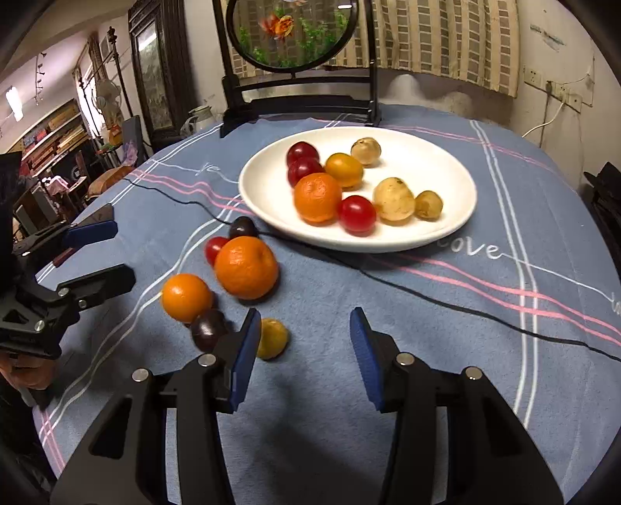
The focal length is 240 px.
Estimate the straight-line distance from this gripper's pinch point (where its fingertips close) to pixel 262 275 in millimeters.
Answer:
47

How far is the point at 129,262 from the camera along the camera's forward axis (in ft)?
0.722

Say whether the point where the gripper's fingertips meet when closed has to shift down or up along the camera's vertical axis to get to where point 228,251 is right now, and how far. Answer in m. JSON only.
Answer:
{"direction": "up", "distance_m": 0.038}

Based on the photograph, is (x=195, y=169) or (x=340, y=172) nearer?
(x=340, y=172)

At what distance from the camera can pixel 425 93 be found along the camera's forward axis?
76.7 cm

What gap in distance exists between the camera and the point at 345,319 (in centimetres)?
15.0

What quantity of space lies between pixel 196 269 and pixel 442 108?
1104 millimetres

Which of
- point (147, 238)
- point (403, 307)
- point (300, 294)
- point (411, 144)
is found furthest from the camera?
point (411, 144)

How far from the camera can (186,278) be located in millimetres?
152

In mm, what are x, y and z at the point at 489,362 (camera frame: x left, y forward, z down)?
(-117, 108, 70)

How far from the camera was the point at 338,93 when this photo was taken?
3.147ft

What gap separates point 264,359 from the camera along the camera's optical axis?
140mm

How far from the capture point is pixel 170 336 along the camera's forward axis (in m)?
0.156

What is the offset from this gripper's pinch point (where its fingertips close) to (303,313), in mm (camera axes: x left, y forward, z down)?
(4, 30, 4)

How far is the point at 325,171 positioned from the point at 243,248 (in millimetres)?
131

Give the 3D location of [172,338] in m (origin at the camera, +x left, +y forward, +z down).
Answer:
(0.105, 0.155, 0.065)

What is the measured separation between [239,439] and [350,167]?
0.809 feet

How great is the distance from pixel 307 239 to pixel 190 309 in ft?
0.324

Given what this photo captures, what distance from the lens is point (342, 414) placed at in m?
0.110

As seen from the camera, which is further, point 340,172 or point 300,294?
point 340,172

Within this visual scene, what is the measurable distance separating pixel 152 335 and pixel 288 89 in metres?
1.283

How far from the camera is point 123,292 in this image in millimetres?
110

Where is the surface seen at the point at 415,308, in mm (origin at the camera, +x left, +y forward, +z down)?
(-73, 148, 37)

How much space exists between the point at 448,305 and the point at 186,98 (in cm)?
172.2

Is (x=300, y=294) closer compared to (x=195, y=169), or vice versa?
(x=300, y=294)

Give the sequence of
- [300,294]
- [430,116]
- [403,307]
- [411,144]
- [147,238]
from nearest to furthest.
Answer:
[403,307], [300,294], [147,238], [411,144], [430,116]

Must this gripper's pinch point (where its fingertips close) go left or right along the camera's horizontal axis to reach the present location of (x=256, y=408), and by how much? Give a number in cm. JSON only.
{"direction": "left", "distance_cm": 3.1}
